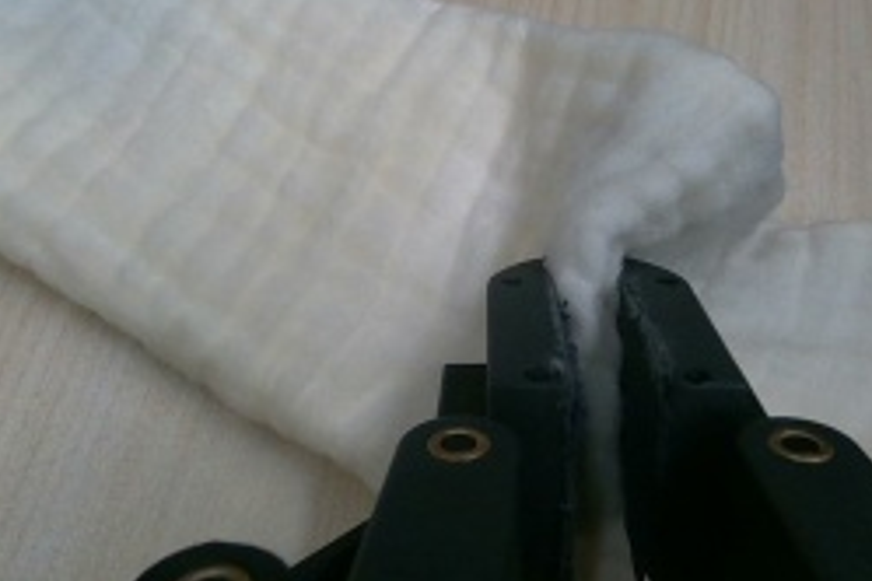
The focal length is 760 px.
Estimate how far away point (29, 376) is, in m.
0.114
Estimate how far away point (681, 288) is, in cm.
9.5
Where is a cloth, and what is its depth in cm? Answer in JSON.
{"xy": [264, 145], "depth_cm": 11.3}
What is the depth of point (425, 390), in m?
0.096
